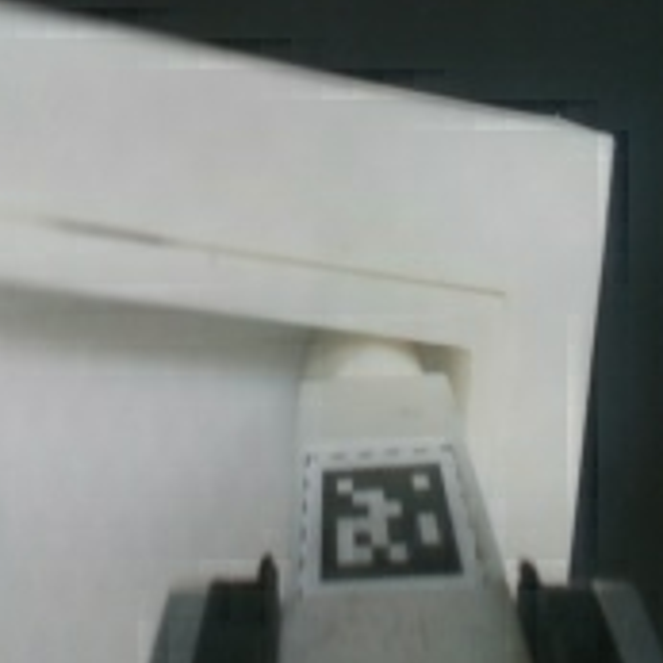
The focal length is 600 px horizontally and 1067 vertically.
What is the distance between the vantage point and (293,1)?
5.54 inches

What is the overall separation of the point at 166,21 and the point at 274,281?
0.155 ft

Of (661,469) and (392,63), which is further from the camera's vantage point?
(661,469)

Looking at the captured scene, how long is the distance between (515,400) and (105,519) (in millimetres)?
101

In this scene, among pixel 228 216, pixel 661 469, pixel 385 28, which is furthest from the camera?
pixel 661 469

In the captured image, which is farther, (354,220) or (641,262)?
(641,262)

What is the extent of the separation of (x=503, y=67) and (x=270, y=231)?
6.5 cm

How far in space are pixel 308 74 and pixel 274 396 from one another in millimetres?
52

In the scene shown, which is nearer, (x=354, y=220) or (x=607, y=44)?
(x=354, y=220)

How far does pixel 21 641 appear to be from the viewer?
159mm

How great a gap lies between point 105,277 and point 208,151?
2.4 centimetres

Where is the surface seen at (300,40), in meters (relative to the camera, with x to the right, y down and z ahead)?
(-0.007, -0.039, 0.142)

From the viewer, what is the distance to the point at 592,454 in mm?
162

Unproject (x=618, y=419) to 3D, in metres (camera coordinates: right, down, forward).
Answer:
(0.078, 0.013, 0.161)

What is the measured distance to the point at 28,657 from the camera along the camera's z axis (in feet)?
0.52

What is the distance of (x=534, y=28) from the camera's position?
14.4cm

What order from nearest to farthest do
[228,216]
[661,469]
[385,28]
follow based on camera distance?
[228,216] < [385,28] < [661,469]

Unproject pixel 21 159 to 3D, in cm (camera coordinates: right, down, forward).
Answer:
(-5.8, -1.8, 11.5)

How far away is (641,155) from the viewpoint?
5.92 inches

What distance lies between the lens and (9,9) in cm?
11.2

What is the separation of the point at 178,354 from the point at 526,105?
9.2 cm

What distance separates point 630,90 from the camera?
0.15m

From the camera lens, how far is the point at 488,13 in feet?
0.47
